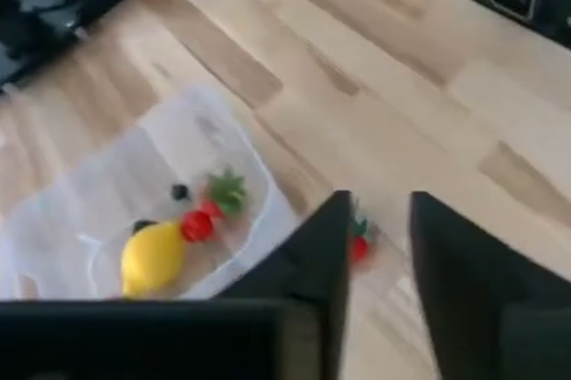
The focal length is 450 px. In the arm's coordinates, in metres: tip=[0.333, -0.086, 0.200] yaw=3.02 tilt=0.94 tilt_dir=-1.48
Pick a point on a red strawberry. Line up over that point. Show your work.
Red strawberry: at (196, 227)
Where the gripper would land: (462, 337)
Offset right in the picture ~ -0.187 m
Offset up in the picture ~ 0.083 m
Picture right, in the arm's axes = (cos(yaw), sin(yaw)) = (cos(3.02), sin(3.02)) = (-0.993, 0.121)
Picture up, in the arm's axes = (-sin(yaw), cos(yaw)) = (-0.121, -0.993)
Move = offset right * picture right + offset up * picture up = -0.187 * (-0.993, 0.121) + 0.083 * (-0.121, -0.993) = (0.176, -0.105) m
Target = tip + move = (0.333, -0.086) + (0.176, -0.105) = (0.509, -0.191) m
Distance to move = sqrt(0.176**2 + (-0.105)**2) = 0.205 m
Lined up to begin with (within 0.02 m)? 0.205 >= 0.02, so no
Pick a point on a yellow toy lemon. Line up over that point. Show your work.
Yellow toy lemon: at (154, 254)
Where the gripper would land: (462, 337)
Offset right in the picture ~ -0.213 m
Offset up in the picture ~ 0.061 m
Picture right, in the arm's axes = (cos(yaw), sin(yaw)) = (cos(3.02), sin(3.02)) = (-0.993, 0.121)
Picture up, in the arm's axes = (-sin(yaw), cos(yaw)) = (-0.121, -0.993)
Move = offset right * picture right + offset up * picture up = -0.213 * (-0.993, 0.121) + 0.061 * (-0.121, -0.993) = (0.204, -0.086) m
Target = tip + move = (0.333, -0.086) + (0.204, -0.086) = (0.537, -0.172) m
Distance to move = sqrt(0.204**2 + (-0.086)**2) = 0.221 m
Lined up to begin with (within 0.02 m)? 0.221 >= 0.02, so no
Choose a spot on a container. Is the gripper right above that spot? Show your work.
Container: at (65, 235)
Where the gripper would land: (462, 337)
Offset right in the picture ~ -0.336 m
Offset up in the picture ~ 0.097 m
Picture right, in the arm's axes = (cos(yaw), sin(yaw)) = (cos(3.02), sin(3.02)) = (-0.993, 0.121)
Picture up, in the arm's axes = (-sin(yaw), cos(yaw)) = (-0.121, -0.993)
Move = offset right * picture right + offset up * picture up = -0.336 * (-0.993, 0.121) + 0.097 * (-0.121, -0.993) = (0.322, -0.137) m
Target = tip + move = (0.333, -0.086) + (0.322, -0.137) = (0.655, -0.223) m
Distance to move = sqrt(0.322**2 + (-0.137)**2) = 0.350 m
Lined up (within 0.02 m)? 0.350 >= 0.02, so no
